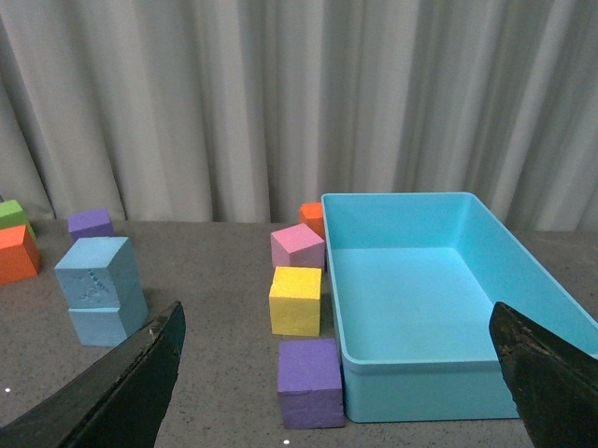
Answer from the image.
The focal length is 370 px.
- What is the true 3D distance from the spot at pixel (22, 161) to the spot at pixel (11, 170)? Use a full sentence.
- Taking depth into account, the spot at pixel (22, 161) and the spot at pixel (11, 170) are 1.0 in apart.
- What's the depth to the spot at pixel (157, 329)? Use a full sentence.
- Along the camera's viewing axis, the spot at pixel (157, 329) is 3.3 in out.
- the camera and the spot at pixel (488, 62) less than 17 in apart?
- No.
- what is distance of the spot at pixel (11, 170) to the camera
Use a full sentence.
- The spot at pixel (11, 170) sits 26.2 in from the camera.
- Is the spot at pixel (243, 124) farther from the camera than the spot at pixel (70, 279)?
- Yes.
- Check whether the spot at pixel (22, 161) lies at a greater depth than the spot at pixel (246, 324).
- Yes.
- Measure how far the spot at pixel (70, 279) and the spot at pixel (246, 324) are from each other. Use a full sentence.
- From the spot at pixel (70, 279) to the spot at pixel (246, 324) it is 8.1 in.
